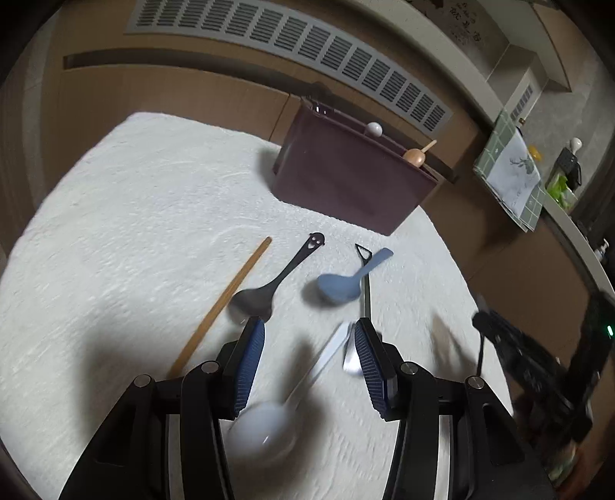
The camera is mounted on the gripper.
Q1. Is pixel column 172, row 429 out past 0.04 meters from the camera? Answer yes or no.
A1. yes

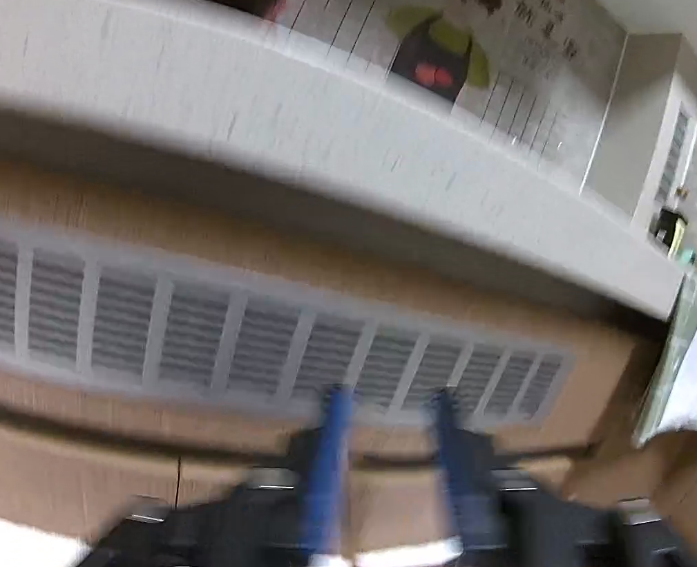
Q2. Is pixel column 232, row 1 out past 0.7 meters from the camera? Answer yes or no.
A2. no

